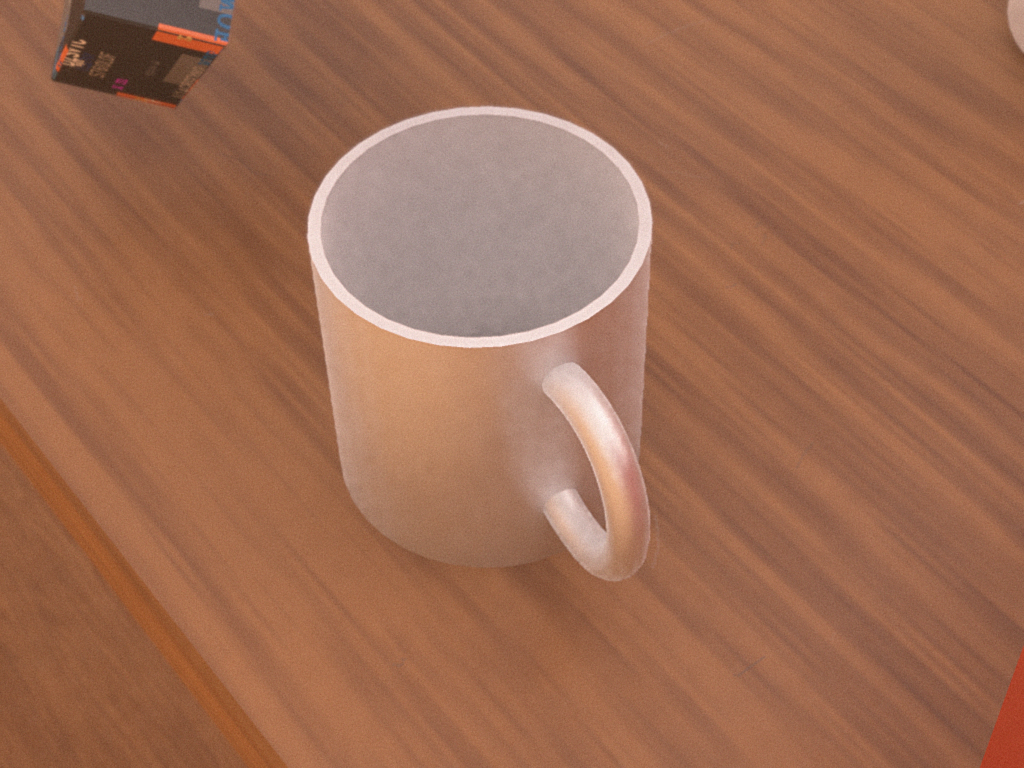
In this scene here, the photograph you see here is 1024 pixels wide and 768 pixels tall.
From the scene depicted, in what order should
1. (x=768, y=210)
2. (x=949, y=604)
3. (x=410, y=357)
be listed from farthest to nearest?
(x=768, y=210) → (x=949, y=604) → (x=410, y=357)

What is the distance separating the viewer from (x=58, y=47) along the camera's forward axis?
1.775 ft

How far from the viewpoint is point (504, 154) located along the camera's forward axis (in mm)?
458

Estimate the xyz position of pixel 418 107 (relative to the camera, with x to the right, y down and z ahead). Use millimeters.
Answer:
(-30, -89, 580)

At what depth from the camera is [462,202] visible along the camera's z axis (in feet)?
1.54

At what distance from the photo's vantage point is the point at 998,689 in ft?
1.43

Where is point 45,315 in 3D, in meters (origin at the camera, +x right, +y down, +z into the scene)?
(-0.135, -0.020, 0.523)

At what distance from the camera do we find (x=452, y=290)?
0.49 meters

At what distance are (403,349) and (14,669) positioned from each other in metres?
0.93

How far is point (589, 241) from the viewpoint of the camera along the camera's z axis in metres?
0.47

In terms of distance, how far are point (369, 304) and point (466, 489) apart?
67mm

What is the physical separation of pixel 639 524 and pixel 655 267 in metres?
0.14

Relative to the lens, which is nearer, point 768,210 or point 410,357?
point 410,357

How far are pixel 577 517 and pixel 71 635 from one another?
899 millimetres

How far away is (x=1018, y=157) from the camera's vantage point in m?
0.56

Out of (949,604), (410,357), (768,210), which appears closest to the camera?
(410,357)

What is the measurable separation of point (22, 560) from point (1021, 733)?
111.9cm

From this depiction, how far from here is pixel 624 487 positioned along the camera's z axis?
39.7 cm

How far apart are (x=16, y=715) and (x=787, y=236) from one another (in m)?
0.85

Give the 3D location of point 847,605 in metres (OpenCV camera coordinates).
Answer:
(0.084, 0.056, 0.452)

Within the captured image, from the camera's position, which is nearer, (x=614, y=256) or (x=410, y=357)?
(x=410, y=357)

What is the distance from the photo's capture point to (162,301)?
1.724ft
